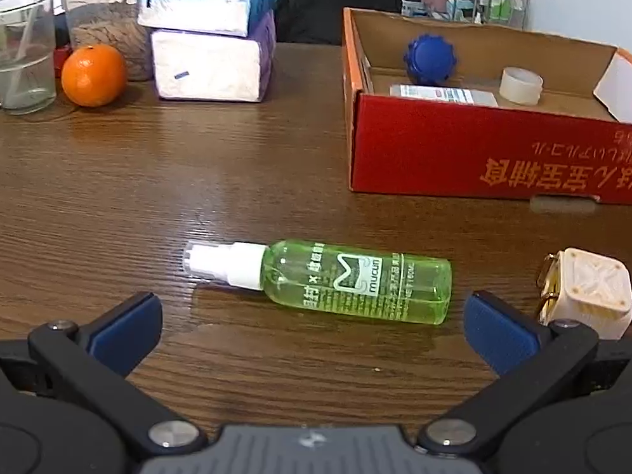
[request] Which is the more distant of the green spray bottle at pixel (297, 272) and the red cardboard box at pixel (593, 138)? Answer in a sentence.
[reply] From the camera's viewpoint, the farther of the green spray bottle at pixel (297, 272) and the red cardboard box at pixel (593, 138) is the red cardboard box.
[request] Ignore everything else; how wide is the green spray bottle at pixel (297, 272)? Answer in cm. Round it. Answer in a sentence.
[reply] For the green spray bottle at pixel (297, 272), the width is 3 cm.
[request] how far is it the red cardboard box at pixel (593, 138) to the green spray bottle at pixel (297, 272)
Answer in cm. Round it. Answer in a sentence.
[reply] Measured in 3D, the distance from the red cardboard box at pixel (593, 138) to the green spray bottle at pixel (297, 272) is 22 cm.
